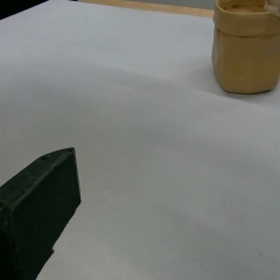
depth of the point at (44, 127) relative to the tan pouch at (248, 49), how much more
(in centimetres) Answer in a sentence.
Answer: Seen from the camera, the point at (44, 127) lies further off than the tan pouch at (248, 49) by about 4.8 centimetres.
How far back from the lens is the point at (83, 169)? (in centimetres) Answer in a sentence.
Answer: Relative to the camera, the point at (83, 169) sits at a depth of 21.3 centimetres.
How far from the camera would you say the point at (130, 29) is? (in centimetres) Answer in a sentence.
Answer: The point at (130, 29) has a depth from the camera of 41.7 centimetres.
Estimate the camera's range to the point at (99, 146). (in centimetres) Answer in a sentence.
Answer: Relative to the camera, the point at (99, 146) sits at a depth of 22.9 centimetres.
Which is the more distant of the point at (69, 75) and the point at (9, 127)? Answer in a sentence.
Answer: Out of the point at (69, 75) and the point at (9, 127), the one further from the camera is the point at (69, 75).
